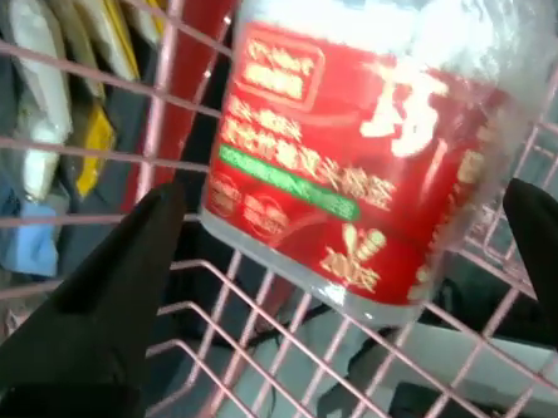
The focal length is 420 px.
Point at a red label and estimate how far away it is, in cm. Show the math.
Location: (346, 175)
Endpoints: (220, 128), (465, 204)
Span in the image = sqrt((465 - 220)^2 + (204 - 128)^2) = 257 px
True span: about 9.2 cm
Distance from the camera = focal length * true span / span in the image = 420 * 9.2 / 257 = 15.0 cm
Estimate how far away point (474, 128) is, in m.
0.127
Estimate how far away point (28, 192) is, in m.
0.450
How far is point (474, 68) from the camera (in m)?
0.120
